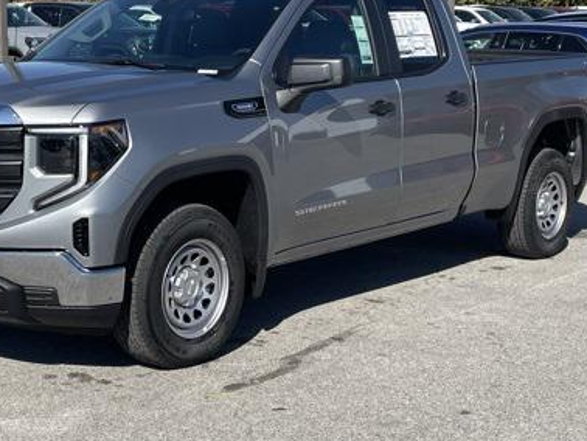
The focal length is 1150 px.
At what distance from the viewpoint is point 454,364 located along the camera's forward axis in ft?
18.9

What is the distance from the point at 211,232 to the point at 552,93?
3.52 m

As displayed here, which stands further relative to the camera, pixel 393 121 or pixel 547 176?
pixel 547 176

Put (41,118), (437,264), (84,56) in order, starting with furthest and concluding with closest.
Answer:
(437,264) → (84,56) → (41,118)

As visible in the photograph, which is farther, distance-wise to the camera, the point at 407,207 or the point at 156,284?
the point at 407,207

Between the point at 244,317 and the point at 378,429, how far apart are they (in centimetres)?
189

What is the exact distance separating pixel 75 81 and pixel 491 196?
10.9 ft

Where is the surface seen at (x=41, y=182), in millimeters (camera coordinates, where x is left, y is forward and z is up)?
(1095, 4938, 165)

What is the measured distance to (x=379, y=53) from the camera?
6606mm

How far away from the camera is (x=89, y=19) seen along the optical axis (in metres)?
6.79

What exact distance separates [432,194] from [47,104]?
9.22 feet

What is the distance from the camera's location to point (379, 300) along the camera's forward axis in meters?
7.03

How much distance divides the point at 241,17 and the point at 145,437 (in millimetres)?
2494

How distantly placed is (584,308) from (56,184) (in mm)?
3480

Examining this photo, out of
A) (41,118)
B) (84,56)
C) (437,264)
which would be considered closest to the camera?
(41,118)

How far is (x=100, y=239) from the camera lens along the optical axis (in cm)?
496

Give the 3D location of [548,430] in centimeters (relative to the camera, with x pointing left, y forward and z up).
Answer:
(-106, 487, -87)

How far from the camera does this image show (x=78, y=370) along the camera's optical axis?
18.0ft

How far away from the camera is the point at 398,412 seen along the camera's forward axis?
5.03m

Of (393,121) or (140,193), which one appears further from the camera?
(393,121)

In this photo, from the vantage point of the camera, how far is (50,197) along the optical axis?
4946 millimetres

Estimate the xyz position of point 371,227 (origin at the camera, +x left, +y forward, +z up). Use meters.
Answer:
(-0.44, 6.58, -0.04)

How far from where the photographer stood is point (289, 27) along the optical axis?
19.8 feet
